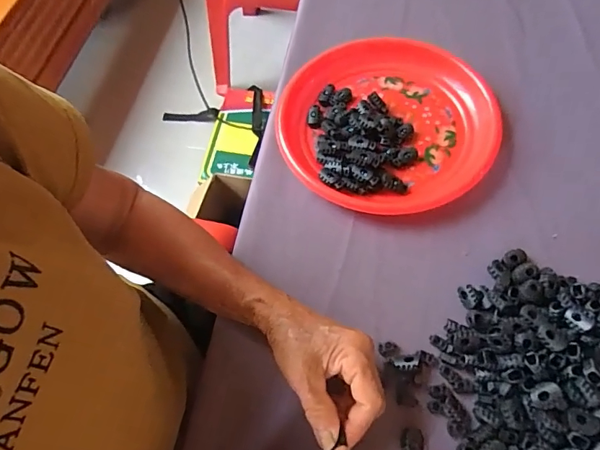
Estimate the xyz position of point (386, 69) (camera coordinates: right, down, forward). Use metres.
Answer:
(0.103, -0.185, 0.536)

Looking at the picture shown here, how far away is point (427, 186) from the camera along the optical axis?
452mm

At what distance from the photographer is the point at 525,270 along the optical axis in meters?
0.39

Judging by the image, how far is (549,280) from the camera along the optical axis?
382mm

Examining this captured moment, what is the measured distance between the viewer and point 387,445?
357mm

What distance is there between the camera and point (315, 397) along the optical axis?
0.32 metres

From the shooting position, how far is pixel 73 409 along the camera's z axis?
0.842ft

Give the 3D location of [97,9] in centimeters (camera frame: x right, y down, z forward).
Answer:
(-58.0, -62.1, 132.3)

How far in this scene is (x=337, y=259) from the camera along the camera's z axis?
1.405 feet

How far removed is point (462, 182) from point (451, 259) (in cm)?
7.6

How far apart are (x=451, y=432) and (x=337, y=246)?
183mm

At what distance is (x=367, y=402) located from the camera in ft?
1.04

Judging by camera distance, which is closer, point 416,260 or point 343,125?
point 416,260

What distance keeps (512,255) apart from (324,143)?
0.699 feet

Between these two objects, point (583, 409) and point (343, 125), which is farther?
point (343, 125)

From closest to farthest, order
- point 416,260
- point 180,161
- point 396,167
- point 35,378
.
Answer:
1. point 35,378
2. point 416,260
3. point 396,167
4. point 180,161

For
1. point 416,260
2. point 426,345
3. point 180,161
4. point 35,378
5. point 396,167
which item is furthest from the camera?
point 180,161

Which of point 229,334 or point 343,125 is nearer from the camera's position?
point 229,334

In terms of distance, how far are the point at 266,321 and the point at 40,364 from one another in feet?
0.53

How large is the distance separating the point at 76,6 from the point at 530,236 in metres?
1.40

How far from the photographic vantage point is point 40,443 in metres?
0.24

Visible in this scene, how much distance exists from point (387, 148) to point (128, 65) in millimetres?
1198

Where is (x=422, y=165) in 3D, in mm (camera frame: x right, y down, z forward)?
(129, -62, 470)
